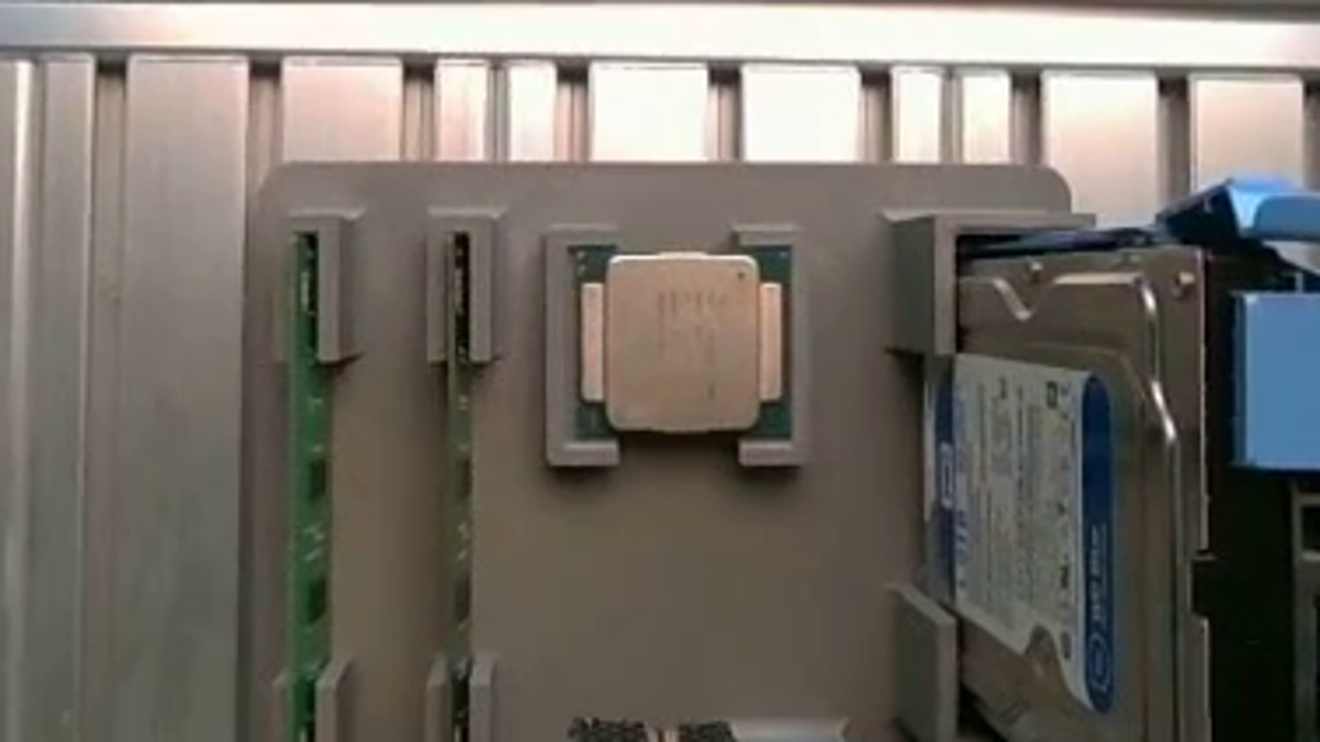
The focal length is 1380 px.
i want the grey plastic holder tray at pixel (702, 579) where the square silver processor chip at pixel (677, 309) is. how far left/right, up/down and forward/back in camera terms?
0.007m to the left, 0.068m up, 0.011m back

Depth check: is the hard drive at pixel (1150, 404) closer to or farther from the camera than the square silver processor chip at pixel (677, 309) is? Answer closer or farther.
closer

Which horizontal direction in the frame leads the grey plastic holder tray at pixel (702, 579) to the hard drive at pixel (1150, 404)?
right

